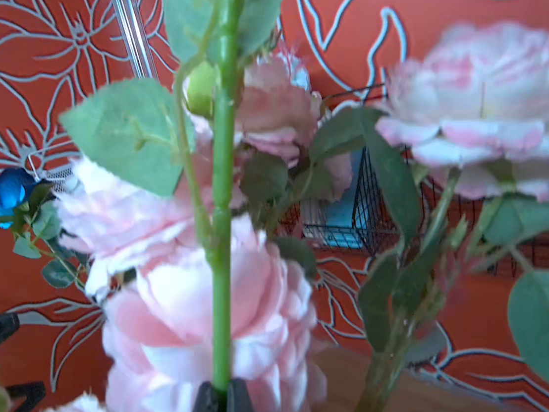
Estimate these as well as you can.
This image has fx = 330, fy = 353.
Q1. What's the camera-distance offset of the spot at pixel (283,120) beyond the spot at pixel (475,41), in millimeters?
A1. approximately 35 millimeters

Q2. What's the camera-distance offset of the spot at pixel (531,390) beyond the spot at pixel (252,146), in millimeters?
A2. approximately 361 millimeters

Q3. What's the camera-distance offset of the spot at pixel (6,191) beyond the spot at pixel (247,130), in millimeters?
A3. approximately 157 millimeters

Q4. Compute the depth of the spot at pixel (29,185) in camera coordinates. I need it in millimeters.
A4. approximately 319 millimeters

Q5. How far does the spot at pixel (247,130) sit from the spot at pixel (6,191), in millimeters?
A5. approximately 309 millimeters

